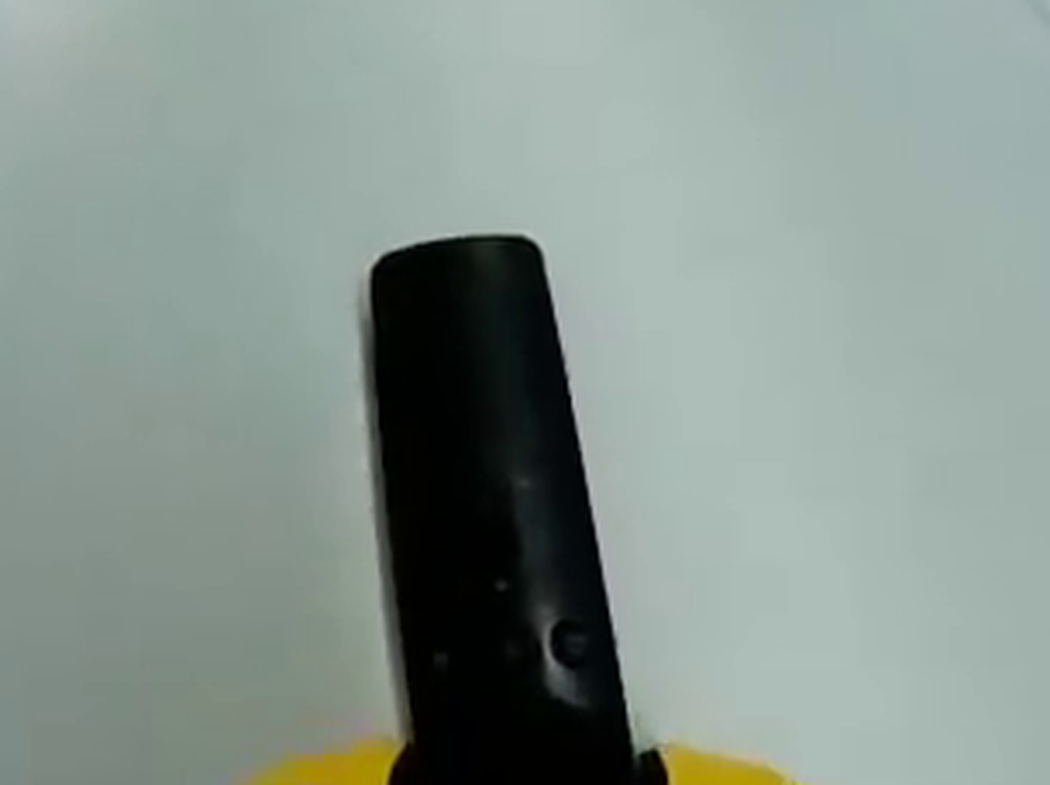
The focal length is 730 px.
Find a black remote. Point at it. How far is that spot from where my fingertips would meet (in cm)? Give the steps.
Where the fingertips would meet: pixel (583, 692), depth ≈ 12.8 cm
Black remote: pixel (528, 769), depth ≈ 10.4 cm
Forward = object depth − fingertip depth = 10.4 − 12.8 = -2.4 cm
Right of the fingertips ≈ -1.0 cm
Down from the fingertips ≈ 0.4 cm
Total distance = √(forward² + right² + down²) = √((-2.4)² + (-1.0)² + 0.4²) = 2.6 cm
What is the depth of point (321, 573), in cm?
13.8
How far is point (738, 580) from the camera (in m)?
0.138
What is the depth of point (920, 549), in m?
0.139
